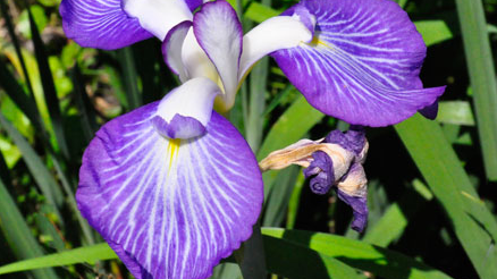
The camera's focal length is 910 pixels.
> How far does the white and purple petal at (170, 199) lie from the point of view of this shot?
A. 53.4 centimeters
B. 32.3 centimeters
B
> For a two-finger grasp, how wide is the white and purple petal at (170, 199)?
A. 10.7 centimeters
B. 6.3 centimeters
B
